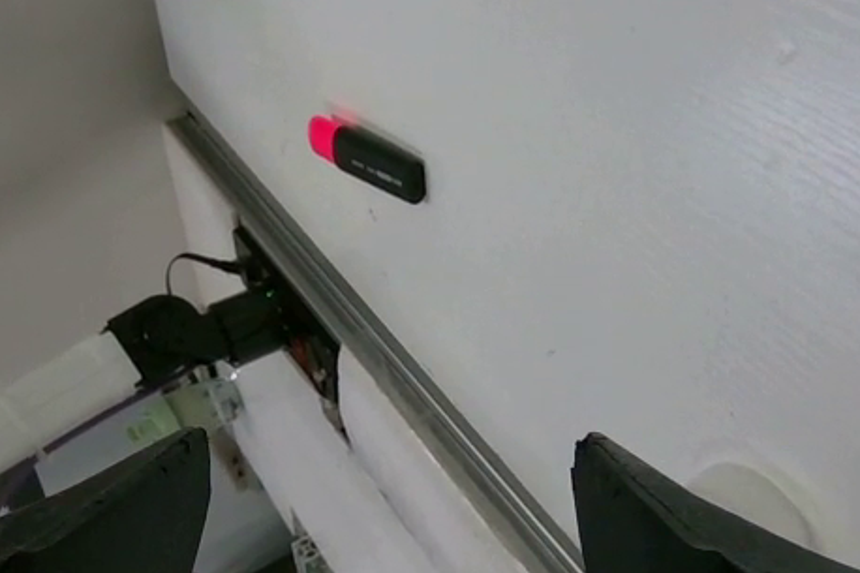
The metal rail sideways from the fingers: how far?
Right: 1.2 in
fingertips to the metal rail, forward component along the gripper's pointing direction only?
About 7.2 in
